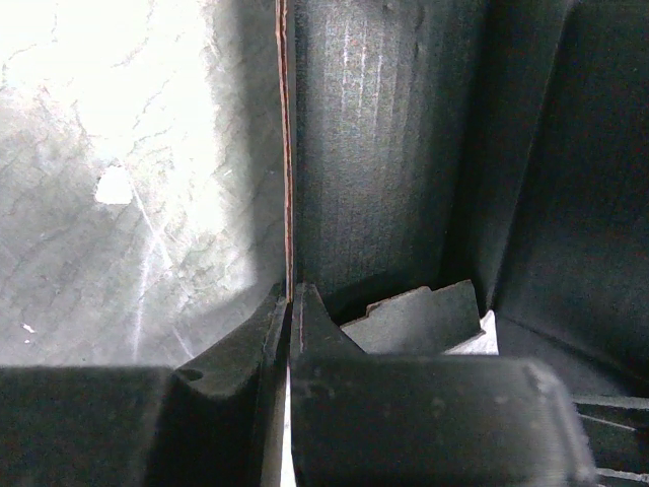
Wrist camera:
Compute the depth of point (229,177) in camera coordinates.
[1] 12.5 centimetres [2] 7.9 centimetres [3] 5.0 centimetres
[1] 12.5 centimetres
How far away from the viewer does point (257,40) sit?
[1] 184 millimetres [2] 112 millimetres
[2] 112 millimetres
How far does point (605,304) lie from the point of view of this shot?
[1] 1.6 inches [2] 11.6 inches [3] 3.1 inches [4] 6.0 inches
[4] 6.0 inches
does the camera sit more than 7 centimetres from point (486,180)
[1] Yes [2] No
[1] Yes
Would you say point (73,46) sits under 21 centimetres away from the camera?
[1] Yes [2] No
[1] Yes
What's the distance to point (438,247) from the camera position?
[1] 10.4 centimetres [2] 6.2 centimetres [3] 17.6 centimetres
[3] 17.6 centimetres
